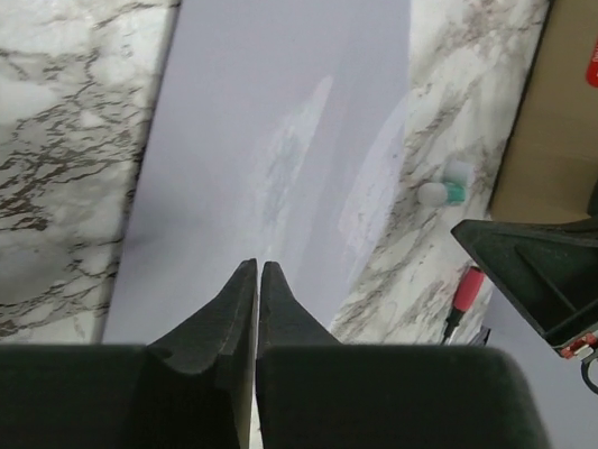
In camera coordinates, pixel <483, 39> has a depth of 34.3 cm.
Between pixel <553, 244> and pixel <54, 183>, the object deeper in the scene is pixel <553, 244>.
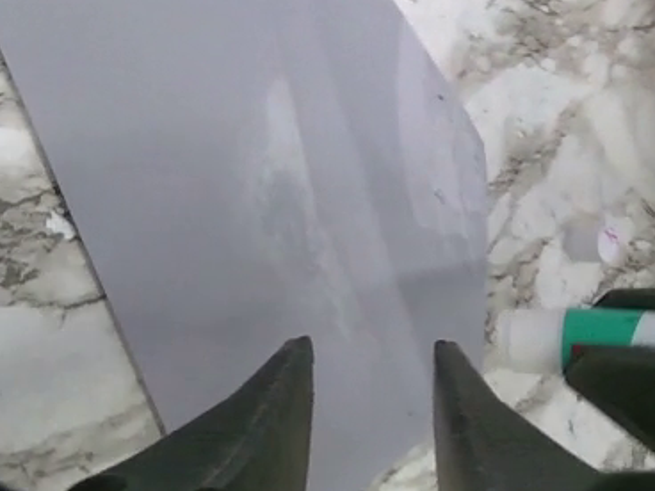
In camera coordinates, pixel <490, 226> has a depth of 33.4 cm.
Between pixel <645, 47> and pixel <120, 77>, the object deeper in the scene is pixel <645, 47>.
